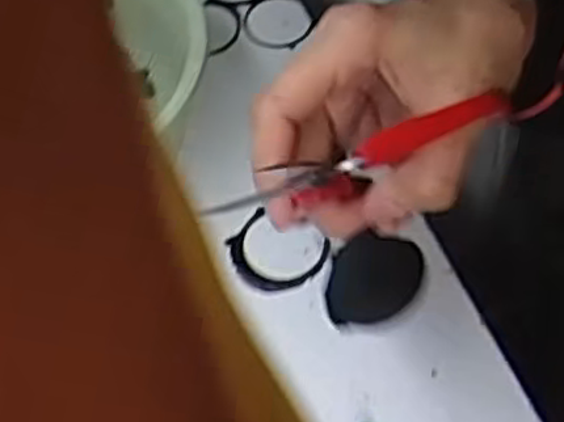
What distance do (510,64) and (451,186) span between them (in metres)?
0.050

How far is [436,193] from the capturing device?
0.299 m

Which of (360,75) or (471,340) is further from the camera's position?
(471,340)

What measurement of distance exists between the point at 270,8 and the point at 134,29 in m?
0.093

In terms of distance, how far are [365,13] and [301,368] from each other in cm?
18.2

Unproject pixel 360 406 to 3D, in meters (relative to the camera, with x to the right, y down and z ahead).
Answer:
(0.034, 0.085, 0.396)

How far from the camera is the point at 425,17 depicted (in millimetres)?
306

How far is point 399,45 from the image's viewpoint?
0.982 feet

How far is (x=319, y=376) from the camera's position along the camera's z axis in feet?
1.332

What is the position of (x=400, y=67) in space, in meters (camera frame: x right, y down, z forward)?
(0.041, -0.050, 0.300)

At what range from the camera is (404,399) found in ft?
1.300

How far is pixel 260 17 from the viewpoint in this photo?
0.521m

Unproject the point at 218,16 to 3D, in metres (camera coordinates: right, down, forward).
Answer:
(-0.039, -0.119, 0.522)

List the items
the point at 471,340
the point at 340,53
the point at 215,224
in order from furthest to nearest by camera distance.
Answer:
the point at 215,224
the point at 471,340
the point at 340,53

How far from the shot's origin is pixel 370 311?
334 millimetres

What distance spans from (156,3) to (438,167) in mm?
239

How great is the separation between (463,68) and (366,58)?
0.116 feet

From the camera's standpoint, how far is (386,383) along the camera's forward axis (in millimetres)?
400

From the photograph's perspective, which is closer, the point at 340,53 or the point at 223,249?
the point at 340,53

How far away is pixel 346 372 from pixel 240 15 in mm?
235

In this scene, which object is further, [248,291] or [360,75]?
[248,291]

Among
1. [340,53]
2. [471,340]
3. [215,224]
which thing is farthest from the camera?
[215,224]

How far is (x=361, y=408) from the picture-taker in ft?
1.296
